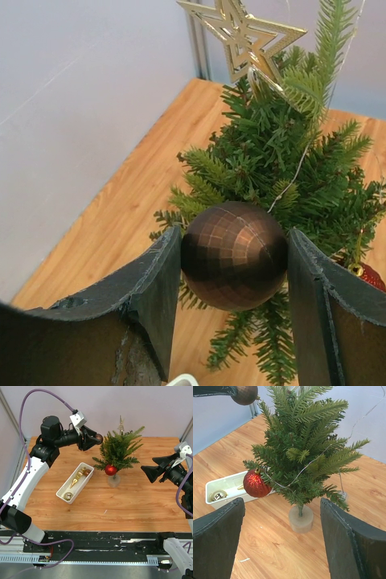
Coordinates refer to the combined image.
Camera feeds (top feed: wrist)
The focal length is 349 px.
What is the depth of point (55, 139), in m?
0.557
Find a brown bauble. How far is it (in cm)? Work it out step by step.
Position in the image: (233, 256)
Edges: (234, 201), (234, 310)
Size in the image = 310 - 201 = 109 px
Physical size ≈ 4.5 cm
Distance = focal length * physical size / size in the image = 349 * 4.5 / 109 = 14.4 cm
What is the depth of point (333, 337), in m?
0.078
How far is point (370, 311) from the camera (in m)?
0.070
